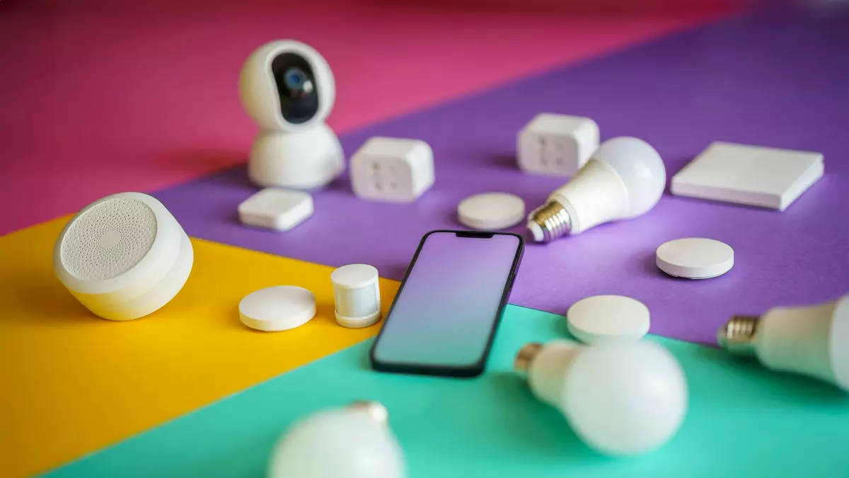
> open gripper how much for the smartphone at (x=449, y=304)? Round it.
The smartphone at (x=449, y=304) has a width of 7 centimeters.
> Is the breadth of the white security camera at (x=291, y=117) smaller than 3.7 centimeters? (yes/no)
no
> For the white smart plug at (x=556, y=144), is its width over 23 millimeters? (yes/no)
yes
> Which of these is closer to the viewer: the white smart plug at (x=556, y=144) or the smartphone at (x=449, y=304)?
Of the white smart plug at (x=556, y=144) and the smartphone at (x=449, y=304), nearest the camera position is the smartphone.
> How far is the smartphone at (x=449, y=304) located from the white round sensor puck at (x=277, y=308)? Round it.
From the smartphone at (x=449, y=304) to the white round sensor puck at (x=277, y=308) it is 11 centimeters.
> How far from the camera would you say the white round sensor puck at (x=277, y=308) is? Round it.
The camera sees the white round sensor puck at (x=277, y=308) at a depth of 82 centimeters.
